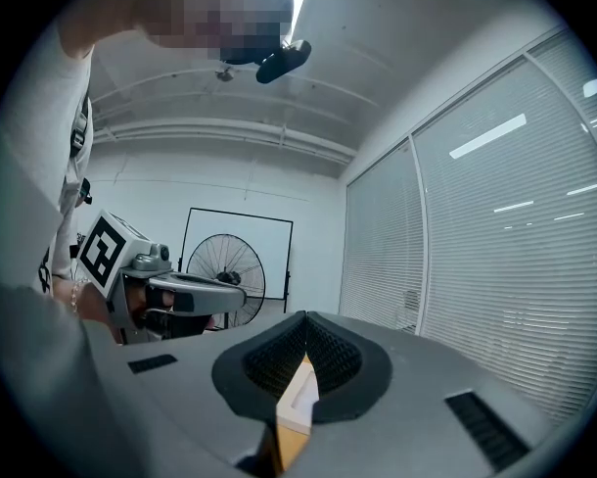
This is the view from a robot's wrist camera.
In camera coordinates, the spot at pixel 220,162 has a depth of 2.07 m.
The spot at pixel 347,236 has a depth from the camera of 1.94 m.
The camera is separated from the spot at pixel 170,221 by 1.79 m.
